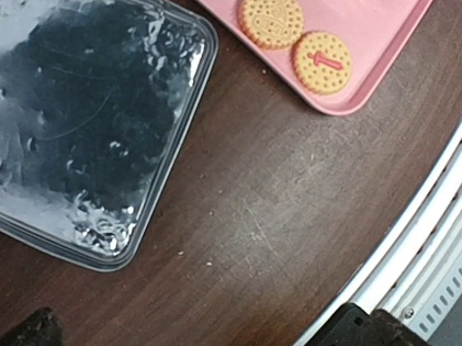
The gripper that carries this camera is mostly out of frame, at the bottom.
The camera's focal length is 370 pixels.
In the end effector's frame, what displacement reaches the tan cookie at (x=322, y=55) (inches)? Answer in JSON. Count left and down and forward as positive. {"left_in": -3.2, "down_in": -1.6, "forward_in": 7.9}
